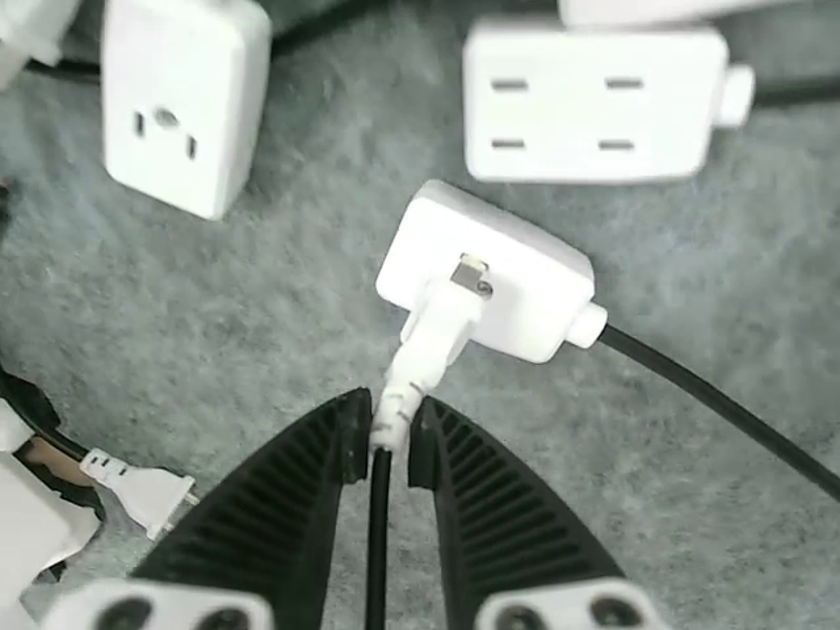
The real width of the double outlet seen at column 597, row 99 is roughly 32 millimetres.
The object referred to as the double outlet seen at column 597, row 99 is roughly 63 millimetres long.
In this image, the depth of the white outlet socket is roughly 153 millimetres.
